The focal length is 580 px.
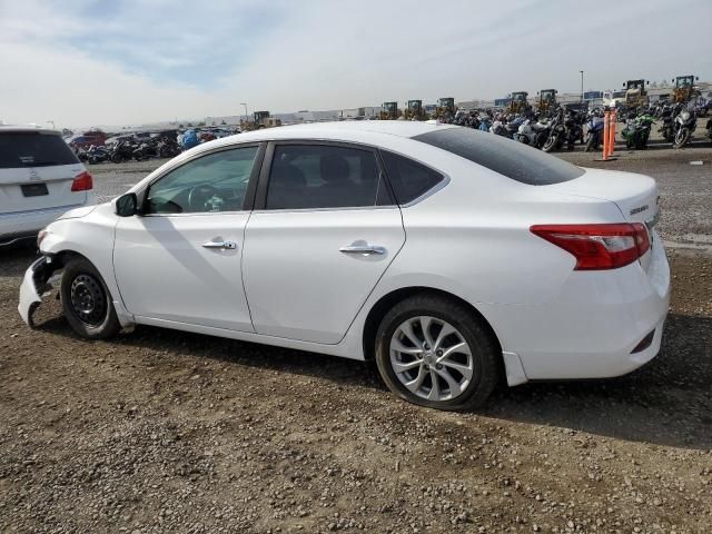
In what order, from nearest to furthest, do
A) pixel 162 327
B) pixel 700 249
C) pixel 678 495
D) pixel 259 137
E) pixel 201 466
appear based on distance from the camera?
pixel 678 495, pixel 201 466, pixel 259 137, pixel 162 327, pixel 700 249

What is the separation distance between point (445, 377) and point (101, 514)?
182 cm

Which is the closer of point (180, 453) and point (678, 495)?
point (678, 495)

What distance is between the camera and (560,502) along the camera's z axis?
250 centimetres

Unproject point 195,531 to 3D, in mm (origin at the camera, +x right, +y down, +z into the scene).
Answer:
(-688, 1131, 2492)

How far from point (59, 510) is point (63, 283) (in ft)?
7.91

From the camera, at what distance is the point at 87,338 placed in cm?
472

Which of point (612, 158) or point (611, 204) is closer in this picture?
point (611, 204)

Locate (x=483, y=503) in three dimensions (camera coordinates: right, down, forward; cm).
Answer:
(55, 103, 254)

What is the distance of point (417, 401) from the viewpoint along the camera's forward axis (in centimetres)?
333

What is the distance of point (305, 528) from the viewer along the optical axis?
246 cm

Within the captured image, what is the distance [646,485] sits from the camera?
2.56m

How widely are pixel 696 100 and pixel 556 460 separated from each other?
1399 inches

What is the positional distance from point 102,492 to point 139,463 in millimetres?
242

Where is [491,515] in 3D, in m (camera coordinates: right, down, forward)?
(0.57, 1.05, 2.46)

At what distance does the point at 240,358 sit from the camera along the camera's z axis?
4.21 m

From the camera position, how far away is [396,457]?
290 cm

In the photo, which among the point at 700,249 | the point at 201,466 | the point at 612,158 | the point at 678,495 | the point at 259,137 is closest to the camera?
the point at 678,495

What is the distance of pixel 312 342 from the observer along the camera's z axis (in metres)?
3.57

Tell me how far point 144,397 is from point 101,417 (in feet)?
0.94

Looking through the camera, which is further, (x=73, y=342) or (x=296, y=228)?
(x=73, y=342)

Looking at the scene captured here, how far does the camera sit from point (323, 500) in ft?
8.65

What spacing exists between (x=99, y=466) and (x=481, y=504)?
1.93 meters
